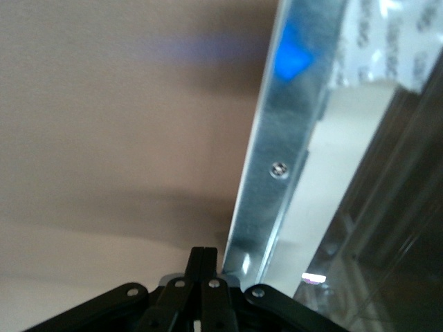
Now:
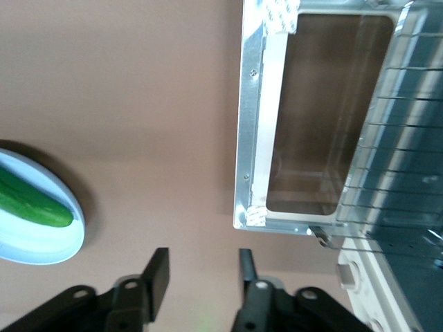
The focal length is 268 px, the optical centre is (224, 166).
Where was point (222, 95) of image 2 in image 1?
[198, 174]
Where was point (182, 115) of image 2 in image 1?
[114, 197]
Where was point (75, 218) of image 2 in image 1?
out of view
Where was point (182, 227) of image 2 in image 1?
out of view
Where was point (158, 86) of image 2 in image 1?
[64, 140]
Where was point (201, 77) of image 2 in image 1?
[156, 135]
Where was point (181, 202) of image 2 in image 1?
hidden
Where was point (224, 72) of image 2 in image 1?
[207, 133]
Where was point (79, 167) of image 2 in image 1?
out of view
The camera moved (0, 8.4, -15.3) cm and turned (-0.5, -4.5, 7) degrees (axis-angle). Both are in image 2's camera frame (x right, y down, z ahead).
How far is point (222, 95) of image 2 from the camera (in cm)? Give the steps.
Same point in image 1: (198, 174)
Lens distortion: small
Corrected for the turn = (198, 174) rotated by (0.5, 4.5, -7) degrees = (220, 173)
Parallax in y = 173 - 95 = 78 px
Pixels from centre = 173 - 166 = 7 px
Depth = (focal length × move down - pixels from centre × move ahead) / parallax = (268 × 8.4 - 7 × (-15.3)) / 78 = (2251.2 - (-107.1)) / 78 = 2358.3 / 78 = 30.2 cm
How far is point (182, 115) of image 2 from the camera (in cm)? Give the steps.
Same point in image 1: (114, 197)
Lens distortion: small
Corrected for the turn = (114, 197) rotated by (0.5, 4.5, -7) degrees = (142, 205)
Parallax in y = 205 - 115 = 90 px
Pixels from centre = 205 - 166 = 39 px
Depth = (focal length × move down - pixels from centre × move ahead) / parallax = (268 × 8.4 - 39 × (-15.3)) / 90 = (2251.2 - (-596.7)) / 90 = 2847.9 / 90 = 31.6 cm
